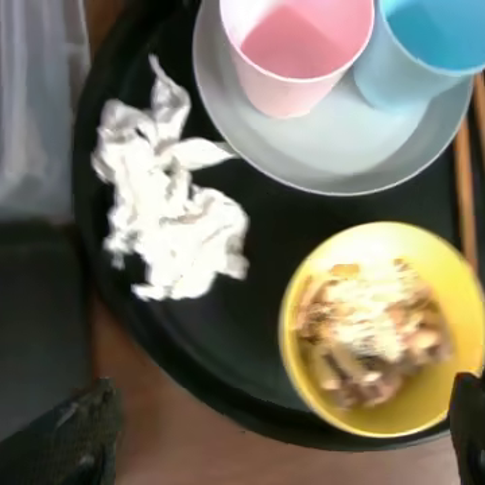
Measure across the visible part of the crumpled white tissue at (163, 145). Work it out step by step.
Physical span ≈ 16.1 cm
Opposite edges: (150, 55), (185, 298)
Span in pixels = √((185 - 150)² + (298 - 55)²) = 246 px
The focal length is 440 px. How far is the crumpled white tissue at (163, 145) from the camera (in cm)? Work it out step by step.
Distance = focal length × physical span / span in pixels = 440 × 16.1 / 246 = 28.8 cm
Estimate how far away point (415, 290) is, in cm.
28.8
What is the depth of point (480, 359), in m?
0.249
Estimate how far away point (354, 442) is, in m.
0.274
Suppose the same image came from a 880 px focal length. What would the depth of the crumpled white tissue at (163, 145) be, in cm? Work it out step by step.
Distance = focal length × physical span / span in pixels = 880 × 16.1 / 246 = 57.6 cm
